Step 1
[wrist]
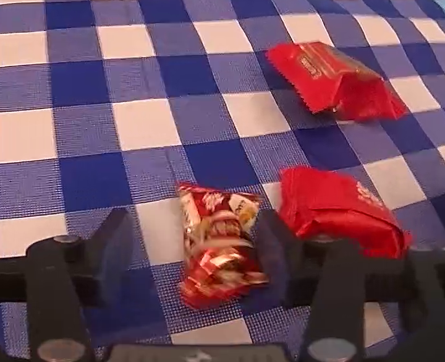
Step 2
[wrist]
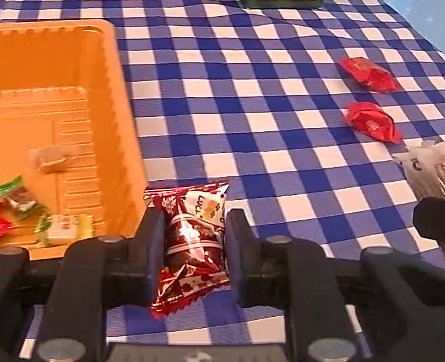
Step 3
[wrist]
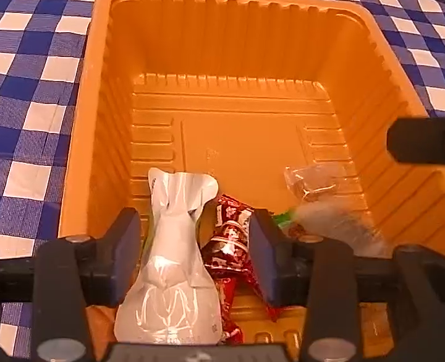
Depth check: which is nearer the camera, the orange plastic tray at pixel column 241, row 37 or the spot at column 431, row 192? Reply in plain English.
Closer: the spot at column 431, row 192
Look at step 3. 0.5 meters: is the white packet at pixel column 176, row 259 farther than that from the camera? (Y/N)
N
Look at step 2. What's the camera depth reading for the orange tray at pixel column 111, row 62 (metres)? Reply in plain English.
The camera is 0.392 meters from the orange tray at pixel column 111, row 62.
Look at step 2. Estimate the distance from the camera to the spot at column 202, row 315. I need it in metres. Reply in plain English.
The spot at column 202, row 315 sits about 0.321 meters away.
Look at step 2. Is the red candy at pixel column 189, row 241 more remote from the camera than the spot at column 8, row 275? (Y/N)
Y
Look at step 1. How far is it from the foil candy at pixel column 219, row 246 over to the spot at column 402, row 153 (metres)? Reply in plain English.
Best guess: 0.130 meters.
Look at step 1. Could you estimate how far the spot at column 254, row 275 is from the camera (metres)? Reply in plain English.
Around 0.154 meters.
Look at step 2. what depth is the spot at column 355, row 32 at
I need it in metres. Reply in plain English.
The spot at column 355, row 32 sits about 0.619 meters away.
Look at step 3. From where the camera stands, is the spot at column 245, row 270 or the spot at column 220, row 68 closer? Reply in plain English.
The spot at column 245, row 270 is the nearer one.
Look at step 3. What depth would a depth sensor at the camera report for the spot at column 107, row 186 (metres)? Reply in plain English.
The spot at column 107, row 186 sits about 0.238 meters away.
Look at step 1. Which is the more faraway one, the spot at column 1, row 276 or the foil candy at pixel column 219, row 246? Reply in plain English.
I think the foil candy at pixel column 219, row 246.
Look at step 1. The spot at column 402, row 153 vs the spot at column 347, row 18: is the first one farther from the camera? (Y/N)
N
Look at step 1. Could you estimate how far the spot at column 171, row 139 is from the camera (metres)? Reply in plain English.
Somewhere near 0.204 meters.
